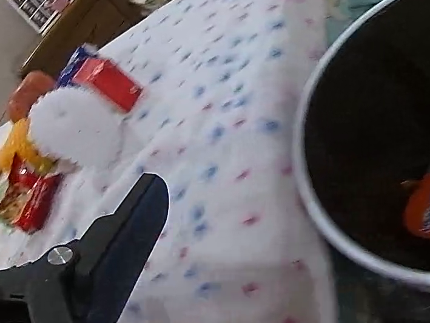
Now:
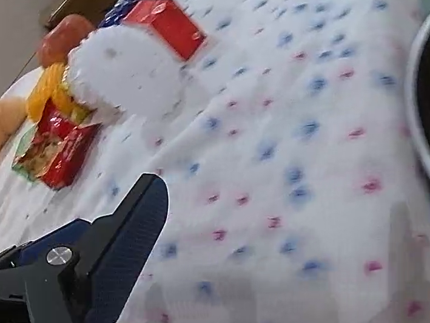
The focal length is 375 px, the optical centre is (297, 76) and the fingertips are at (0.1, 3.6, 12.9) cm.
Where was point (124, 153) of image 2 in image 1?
[79, 199]
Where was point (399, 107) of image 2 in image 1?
[284, 147]
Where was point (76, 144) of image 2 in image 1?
[42, 193]
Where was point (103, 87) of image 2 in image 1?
[56, 143]
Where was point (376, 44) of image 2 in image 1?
[266, 91]
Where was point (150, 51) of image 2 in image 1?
[93, 108]
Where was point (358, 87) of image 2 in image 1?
[248, 133]
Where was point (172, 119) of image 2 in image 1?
[114, 166]
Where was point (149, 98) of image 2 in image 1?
[94, 150]
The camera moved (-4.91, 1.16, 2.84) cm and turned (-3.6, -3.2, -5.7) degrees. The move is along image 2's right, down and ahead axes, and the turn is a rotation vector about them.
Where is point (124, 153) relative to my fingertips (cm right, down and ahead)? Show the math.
Match in image 1: (79, 199)
Lens distortion: too large to triangulate
Depth ≈ 25.9 cm
Right of the camera ≈ -13.2 cm
Down from the camera ≈ 5.9 cm
Offset = (right, down, depth) − fingertips = (-13.2, 5.9, 25.9) − (0.1, 3.6, 12.9) = (-13.3, 2.3, 13.0) cm
Between the fingers? no
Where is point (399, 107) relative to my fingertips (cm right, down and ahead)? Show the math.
Match in image 1: (284, 147)
Lens distortion: small
With the camera's turn undone = (284, 147) rotated by (3.6, 3.2, 5.7) degrees = (299, 122)
Shift in x = 299 − 399 = -100 px
Pixels from centre = 299 − 297 = 2 px
Depth = (focal length × move right − pixels from centre × move ahead) ÷ shift = (375 × (-4.91) − 2 × 2.84) ÷ (-100) = (-1841.25 − 5.68) ÷ (-100) = -1846.93 ÷ (-100) = 18.5 cm
Right of the camera ≈ 5.2 cm
Down from the camera ≈ 1.6 cm
Offset = (right, down, depth) − fingertips = (5.2, 1.6, 18.5) − (0.1, 3.6, 12.9) = (5.1, -2.0, 5.6) cm
Between the fingers? no
